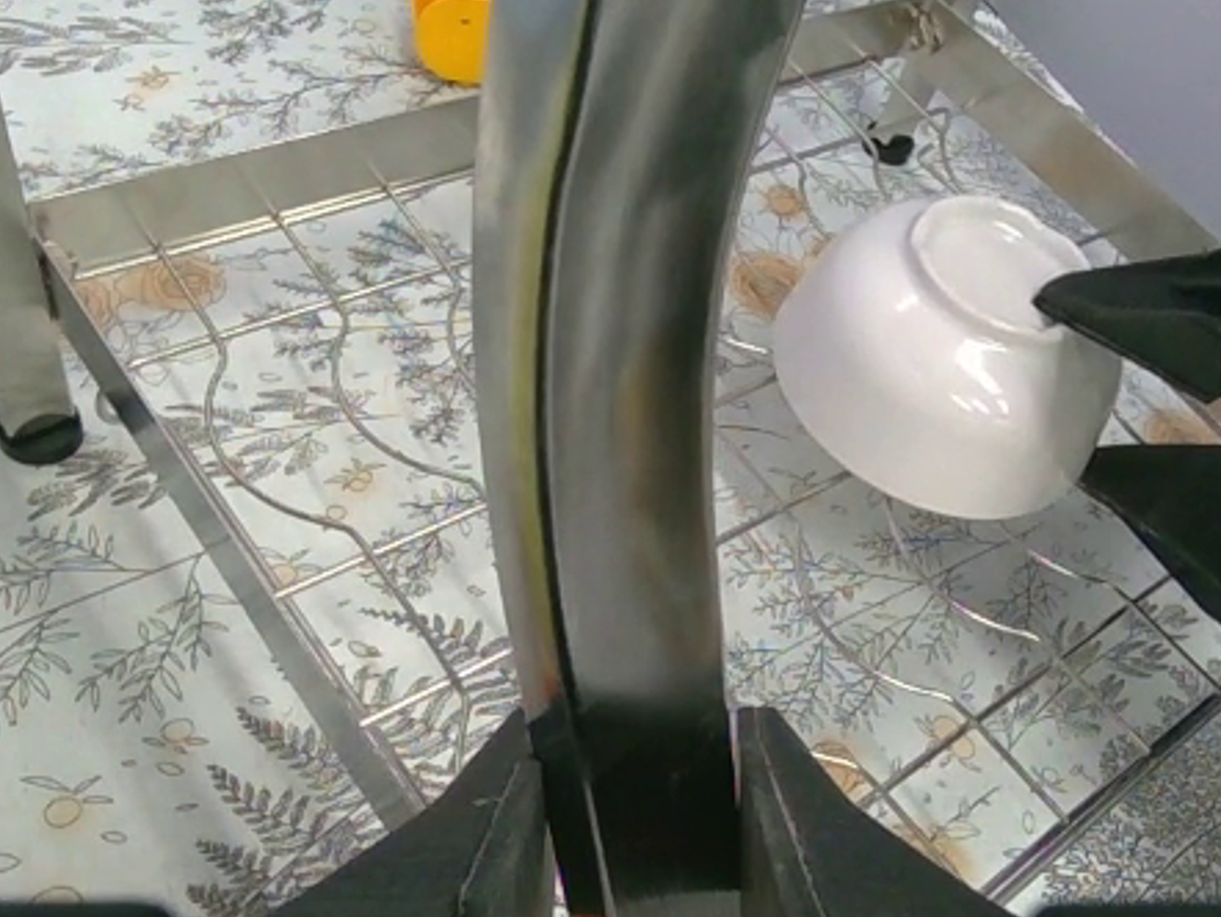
Seen from the camera, the white bowl located at x=946, y=390 lies at a depth of 34.0cm.
From the image, the width of the white bowl located at x=946, y=390 is estimated at 10.0cm.
